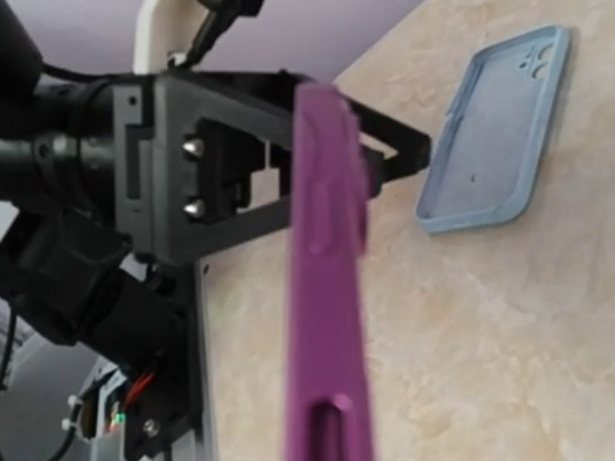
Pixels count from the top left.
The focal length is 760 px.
1. Not the pixel distance, the real one: how far is point 421,317 from point 273,357?
114mm
2. Of point 273,357 and point 33,430, which has the smaller depth?
Point 273,357
3. What depth does the camera see point 85,193 at?
314mm
4. depth from camera for point 29,111
312mm
5. How far is point 529,224 located from point 33,430?
487mm
6. depth from camera for point 421,317
408mm
